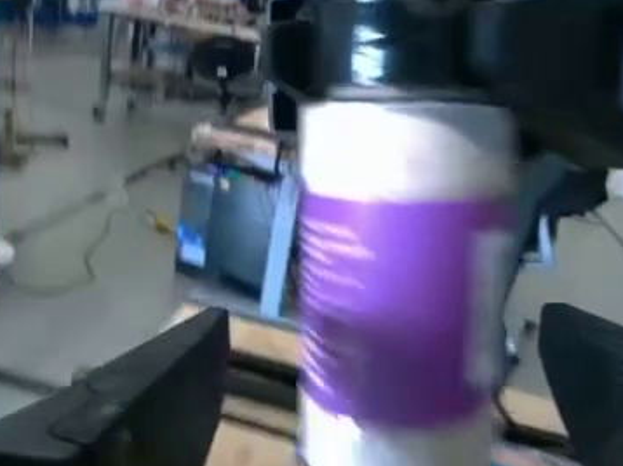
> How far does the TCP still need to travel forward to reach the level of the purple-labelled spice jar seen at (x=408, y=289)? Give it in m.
0.007 meters.
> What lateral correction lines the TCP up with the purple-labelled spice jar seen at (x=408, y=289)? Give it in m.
Right: 0.006 meters.
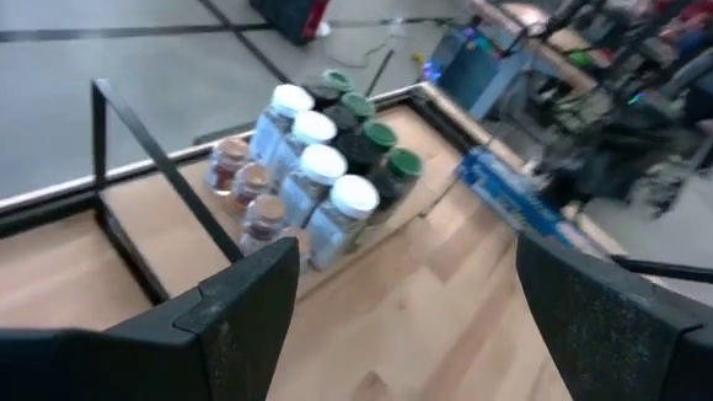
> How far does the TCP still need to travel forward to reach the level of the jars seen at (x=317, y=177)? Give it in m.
0.276 meters.
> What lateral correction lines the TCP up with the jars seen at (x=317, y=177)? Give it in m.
Left: 0.060 meters.
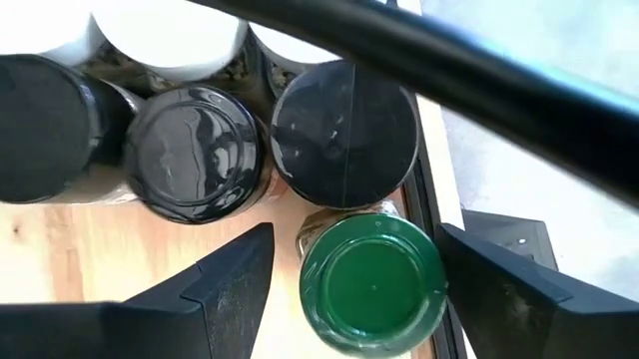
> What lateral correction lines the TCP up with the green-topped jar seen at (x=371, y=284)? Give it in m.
Right: 0.003 meters.
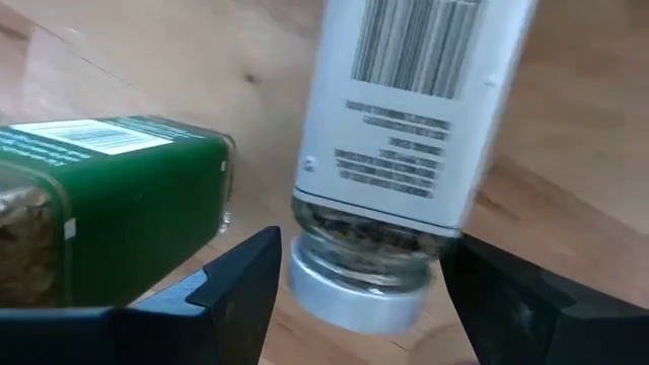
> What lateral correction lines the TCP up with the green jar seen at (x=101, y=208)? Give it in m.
Left: 0.060 meters.
